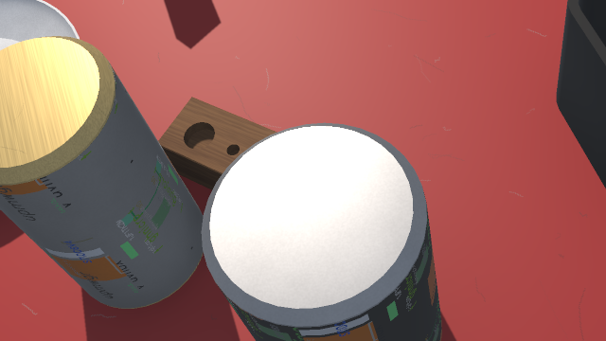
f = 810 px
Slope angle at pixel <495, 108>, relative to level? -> 0 deg
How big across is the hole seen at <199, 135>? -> 1.6 cm
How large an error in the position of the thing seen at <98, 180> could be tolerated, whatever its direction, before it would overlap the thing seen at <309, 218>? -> 4.4 cm
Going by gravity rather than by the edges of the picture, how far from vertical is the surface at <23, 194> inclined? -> 0 deg
